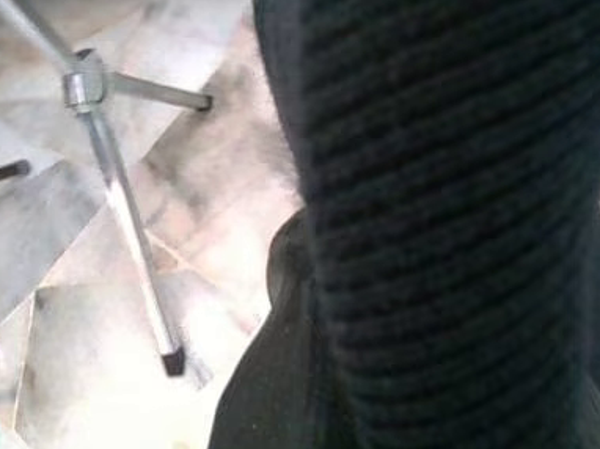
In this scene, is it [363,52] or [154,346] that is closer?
[363,52]

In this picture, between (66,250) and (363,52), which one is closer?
(363,52)

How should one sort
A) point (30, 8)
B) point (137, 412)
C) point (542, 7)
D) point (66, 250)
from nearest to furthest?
point (542, 7)
point (30, 8)
point (137, 412)
point (66, 250)

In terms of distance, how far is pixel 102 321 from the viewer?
84.4 cm

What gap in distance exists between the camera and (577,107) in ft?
0.19

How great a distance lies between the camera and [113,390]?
2.607 ft

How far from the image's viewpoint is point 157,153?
0.97m

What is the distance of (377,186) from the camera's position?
2.45 inches

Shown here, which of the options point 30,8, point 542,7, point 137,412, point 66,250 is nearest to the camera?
point 542,7

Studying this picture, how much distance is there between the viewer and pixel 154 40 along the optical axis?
3.666 feet

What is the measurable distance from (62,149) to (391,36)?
1038 millimetres

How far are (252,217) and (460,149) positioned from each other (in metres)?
0.82

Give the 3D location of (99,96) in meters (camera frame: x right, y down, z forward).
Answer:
(-0.208, -0.133, 0.669)

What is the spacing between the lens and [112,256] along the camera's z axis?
2.920 feet

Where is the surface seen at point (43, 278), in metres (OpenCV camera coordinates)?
(-0.354, 0.075, 0.897)

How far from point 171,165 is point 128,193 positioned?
249 mm

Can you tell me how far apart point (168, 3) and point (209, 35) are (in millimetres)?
137

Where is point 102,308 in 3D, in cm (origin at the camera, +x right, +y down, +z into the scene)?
(-26.0, 11.1, 85.4)

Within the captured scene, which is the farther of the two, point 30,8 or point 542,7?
point 30,8

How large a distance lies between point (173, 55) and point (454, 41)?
1.09 m

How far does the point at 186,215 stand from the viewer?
901 millimetres

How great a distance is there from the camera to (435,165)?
60mm
